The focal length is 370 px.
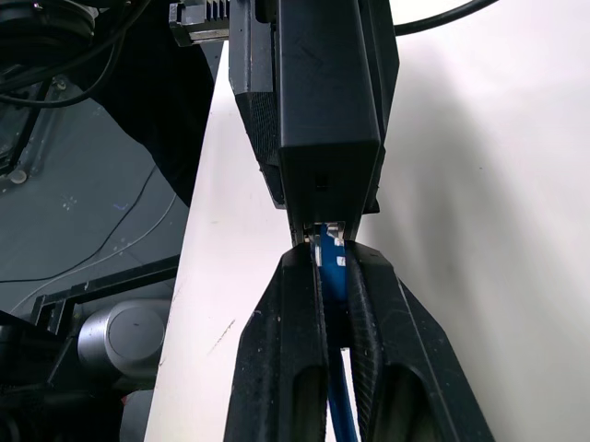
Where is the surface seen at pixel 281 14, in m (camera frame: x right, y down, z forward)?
(-0.002, -0.044, 0.076)

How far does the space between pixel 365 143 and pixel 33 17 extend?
211 millimetres

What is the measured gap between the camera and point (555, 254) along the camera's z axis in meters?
0.187

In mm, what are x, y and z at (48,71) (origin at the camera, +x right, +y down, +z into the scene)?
(-151, -95, 227)

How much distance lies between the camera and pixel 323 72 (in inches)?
2.81

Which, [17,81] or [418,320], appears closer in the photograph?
[418,320]

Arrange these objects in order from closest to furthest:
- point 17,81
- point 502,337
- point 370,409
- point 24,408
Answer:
point 370,409
point 502,337
point 17,81
point 24,408

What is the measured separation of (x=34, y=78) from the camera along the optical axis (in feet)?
0.755

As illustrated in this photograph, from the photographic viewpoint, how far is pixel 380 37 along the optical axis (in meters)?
0.091

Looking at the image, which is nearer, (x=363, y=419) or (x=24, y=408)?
(x=363, y=419)

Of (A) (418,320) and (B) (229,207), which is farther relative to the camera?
(B) (229,207)

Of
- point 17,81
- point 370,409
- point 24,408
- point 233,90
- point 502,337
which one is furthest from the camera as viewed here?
point 24,408

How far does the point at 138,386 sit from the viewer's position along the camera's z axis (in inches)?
15.15

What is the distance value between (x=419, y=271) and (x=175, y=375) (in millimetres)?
153

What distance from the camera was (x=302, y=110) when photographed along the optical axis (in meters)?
0.069

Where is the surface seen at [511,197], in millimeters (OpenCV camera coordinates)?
(127, -14, 210)

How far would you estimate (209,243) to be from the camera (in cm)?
26.0

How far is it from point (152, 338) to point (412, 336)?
1.222 ft

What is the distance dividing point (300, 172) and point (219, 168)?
0.779 ft

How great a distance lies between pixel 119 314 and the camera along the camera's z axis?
0.386m

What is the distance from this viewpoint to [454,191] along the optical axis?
0.222 metres

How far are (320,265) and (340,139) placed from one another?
0.105 ft
